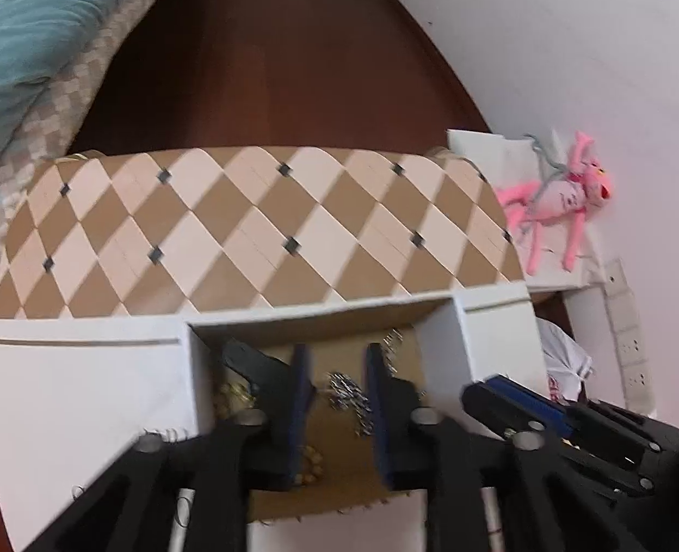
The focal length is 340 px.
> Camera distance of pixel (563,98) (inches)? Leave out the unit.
26
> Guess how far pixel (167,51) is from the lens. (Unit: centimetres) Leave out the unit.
97
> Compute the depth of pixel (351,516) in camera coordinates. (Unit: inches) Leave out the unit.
8
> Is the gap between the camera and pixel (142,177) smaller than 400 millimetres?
Yes
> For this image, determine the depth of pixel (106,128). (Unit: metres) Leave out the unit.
0.80
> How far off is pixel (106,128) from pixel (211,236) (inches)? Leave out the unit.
36
